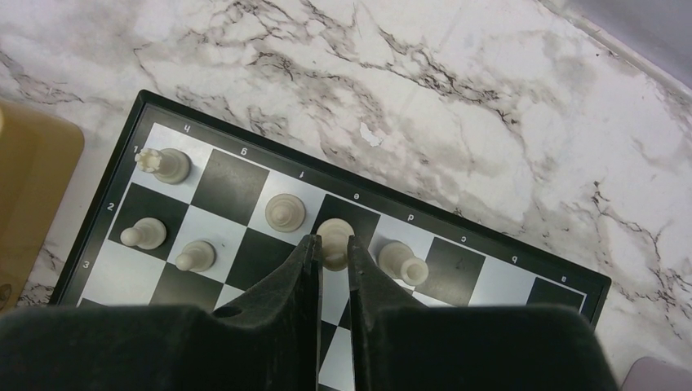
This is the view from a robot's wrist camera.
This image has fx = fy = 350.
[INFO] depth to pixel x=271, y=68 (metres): 0.204
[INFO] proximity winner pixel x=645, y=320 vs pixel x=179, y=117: pixel x=179, y=117
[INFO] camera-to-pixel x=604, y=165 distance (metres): 0.221
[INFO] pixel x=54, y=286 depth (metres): 0.191
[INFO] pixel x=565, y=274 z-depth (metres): 0.200
